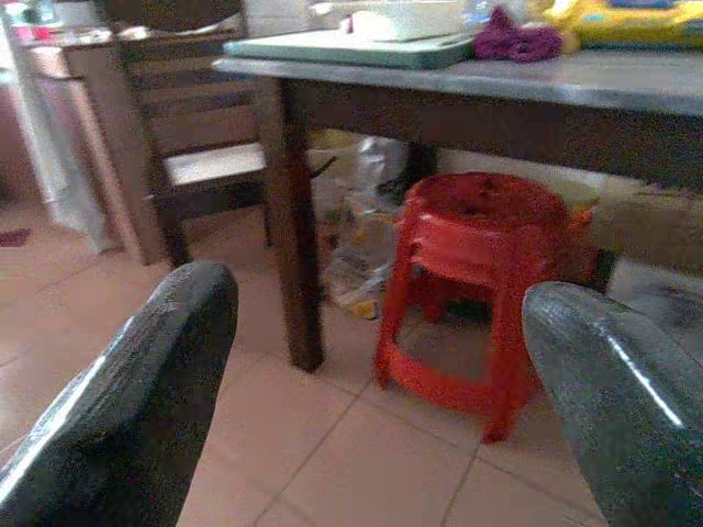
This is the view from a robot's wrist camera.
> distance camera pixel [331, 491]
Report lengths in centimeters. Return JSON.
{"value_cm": 83.9}
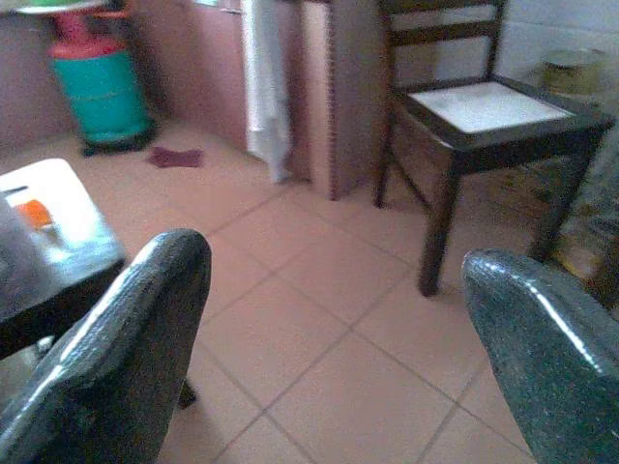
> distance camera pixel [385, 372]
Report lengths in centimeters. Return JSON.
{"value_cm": 84.2}
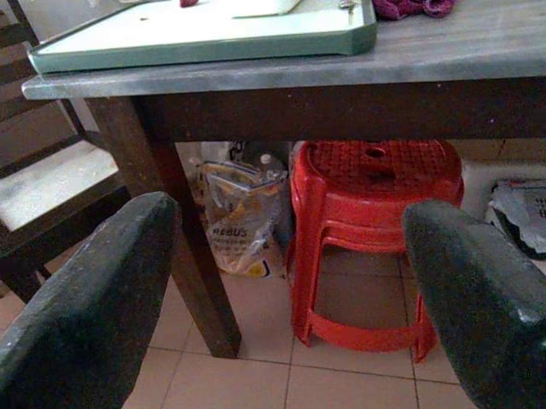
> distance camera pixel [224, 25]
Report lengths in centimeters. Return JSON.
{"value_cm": 36.3}
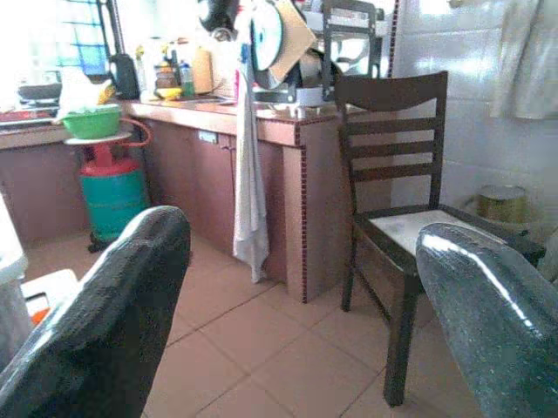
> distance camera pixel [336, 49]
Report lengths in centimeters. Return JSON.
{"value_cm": 122.6}
